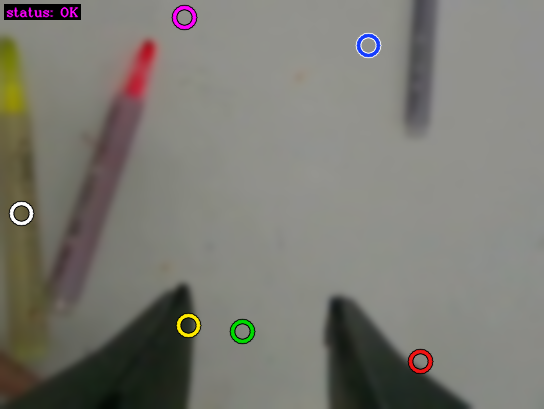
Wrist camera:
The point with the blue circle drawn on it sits 36 centimeters from the camera.
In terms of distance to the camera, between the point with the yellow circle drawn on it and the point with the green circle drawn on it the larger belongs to the point with the green circle drawn on it.
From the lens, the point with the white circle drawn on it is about 24 centimeters away.
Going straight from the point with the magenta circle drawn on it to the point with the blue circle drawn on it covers 11 centimeters.
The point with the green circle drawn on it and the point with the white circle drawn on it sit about 10 centimeters from each other.
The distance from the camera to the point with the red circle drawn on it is 37 centimeters.
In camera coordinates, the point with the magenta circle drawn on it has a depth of 29 centimeters.
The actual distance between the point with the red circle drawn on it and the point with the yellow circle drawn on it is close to 25 centimeters.
